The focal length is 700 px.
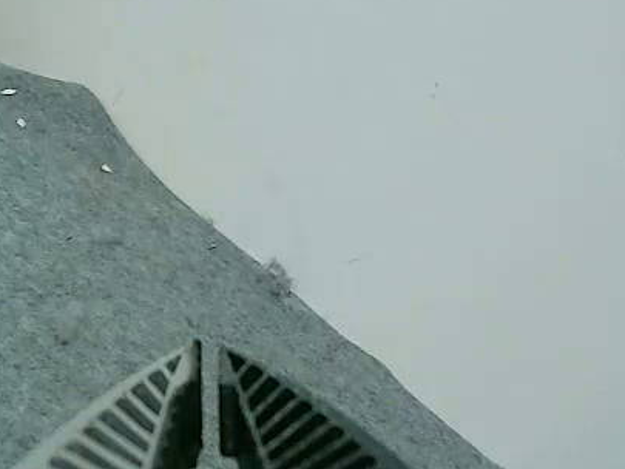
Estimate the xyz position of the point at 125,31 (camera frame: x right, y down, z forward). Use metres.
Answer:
(-0.150, -0.162, 0.561)

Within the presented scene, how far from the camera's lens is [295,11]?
0.510 metres

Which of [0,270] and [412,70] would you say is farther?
[412,70]

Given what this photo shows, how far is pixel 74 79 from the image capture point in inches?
22.53

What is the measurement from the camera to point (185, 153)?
1.832ft

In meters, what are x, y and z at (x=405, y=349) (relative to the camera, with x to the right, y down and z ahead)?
(0.070, 0.087, 0.528)

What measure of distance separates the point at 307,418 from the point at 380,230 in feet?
1.337

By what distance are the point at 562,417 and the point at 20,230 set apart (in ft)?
1.247

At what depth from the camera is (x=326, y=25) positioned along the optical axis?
1.650 ft

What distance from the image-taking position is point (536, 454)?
1.686 ft

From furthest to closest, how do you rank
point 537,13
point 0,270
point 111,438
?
1. point 537,13
2. point 0,270
3. point 111,438

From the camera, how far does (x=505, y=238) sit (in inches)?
18.80

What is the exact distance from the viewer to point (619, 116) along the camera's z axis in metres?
0.436

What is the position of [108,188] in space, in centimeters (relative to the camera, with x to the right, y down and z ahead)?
(-13.1, -2.9, 44.4)

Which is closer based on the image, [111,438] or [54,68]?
[111,438]

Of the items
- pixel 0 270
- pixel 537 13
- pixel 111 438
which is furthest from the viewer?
pixel 537 13

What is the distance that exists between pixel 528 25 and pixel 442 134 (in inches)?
3.34

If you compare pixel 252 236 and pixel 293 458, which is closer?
pixel 293 458

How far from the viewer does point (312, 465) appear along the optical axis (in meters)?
0.097

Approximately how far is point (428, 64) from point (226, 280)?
7.84 inches

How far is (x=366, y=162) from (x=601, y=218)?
15.9cm

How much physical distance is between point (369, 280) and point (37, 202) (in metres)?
0.242

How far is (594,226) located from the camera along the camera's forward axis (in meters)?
0.456
